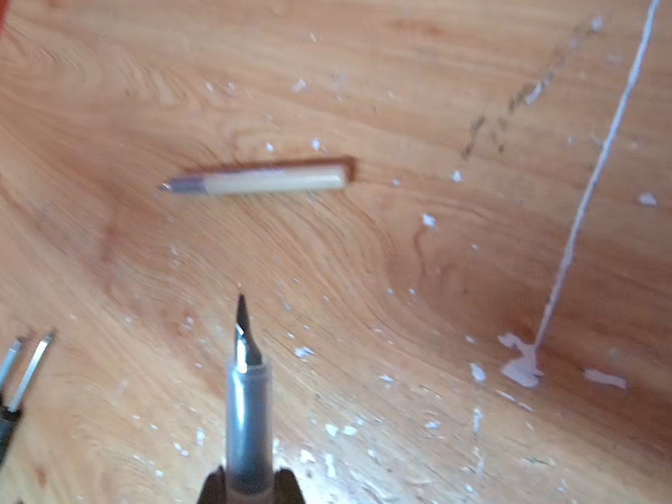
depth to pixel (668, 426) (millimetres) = 137
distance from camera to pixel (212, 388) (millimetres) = 204
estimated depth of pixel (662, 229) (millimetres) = 145
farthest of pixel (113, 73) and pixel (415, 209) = pixel (113, 73)
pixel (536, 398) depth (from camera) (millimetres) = 150
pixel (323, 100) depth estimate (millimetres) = 202
